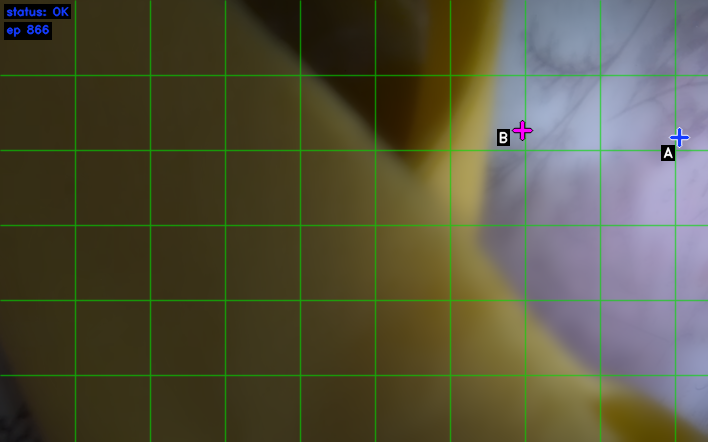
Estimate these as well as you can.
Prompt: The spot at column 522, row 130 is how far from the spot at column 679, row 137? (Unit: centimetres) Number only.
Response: 8.3

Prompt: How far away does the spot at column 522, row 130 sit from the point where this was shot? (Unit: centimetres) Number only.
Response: 10.9

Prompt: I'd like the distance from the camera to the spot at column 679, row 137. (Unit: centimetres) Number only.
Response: 16.9

